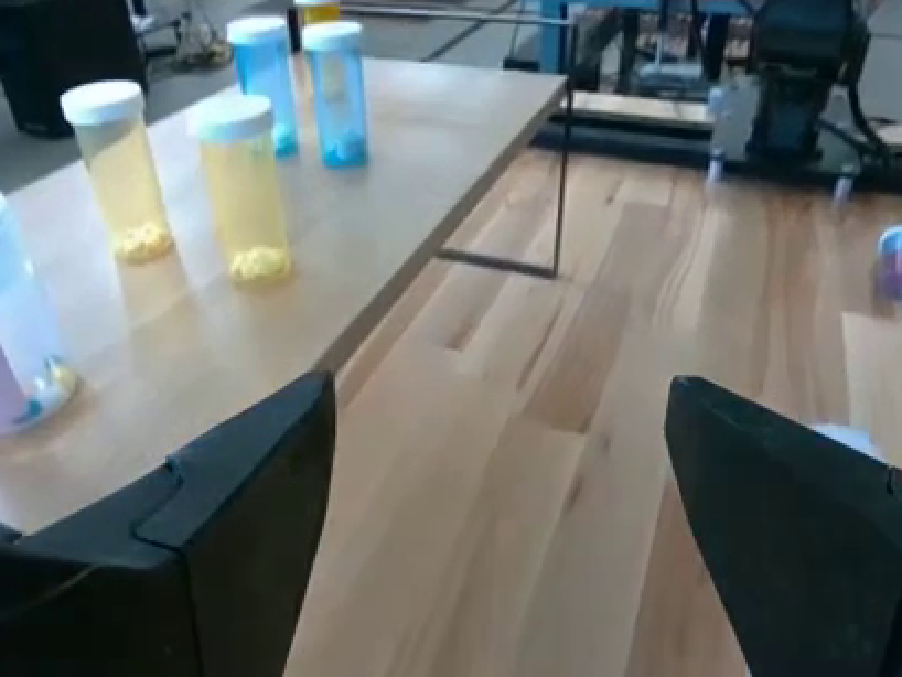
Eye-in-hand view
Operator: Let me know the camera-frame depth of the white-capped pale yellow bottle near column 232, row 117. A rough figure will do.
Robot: around 9 in
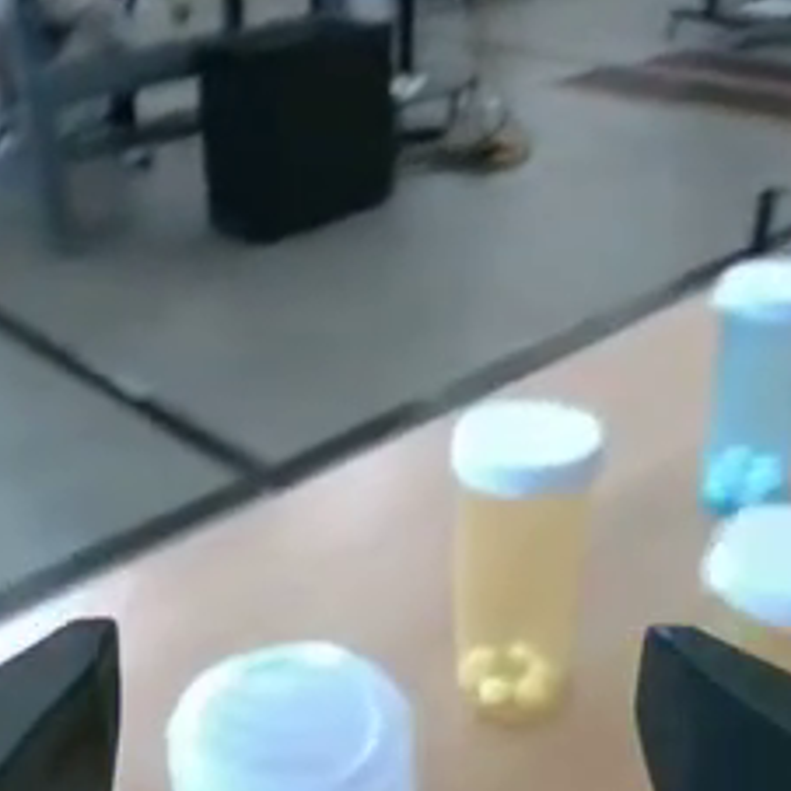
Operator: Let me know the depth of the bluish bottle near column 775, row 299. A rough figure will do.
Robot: around 10 in
